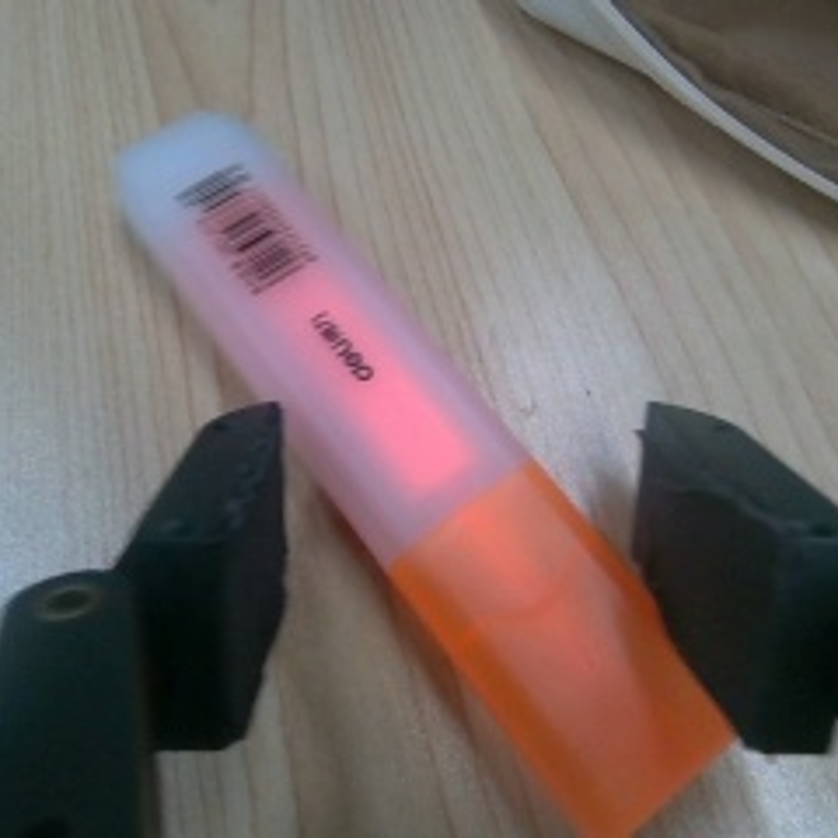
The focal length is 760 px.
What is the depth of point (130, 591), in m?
0.065
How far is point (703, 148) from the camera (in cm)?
13.6
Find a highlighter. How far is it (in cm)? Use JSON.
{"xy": [392, 420], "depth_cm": 10.2}
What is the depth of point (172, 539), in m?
0.066
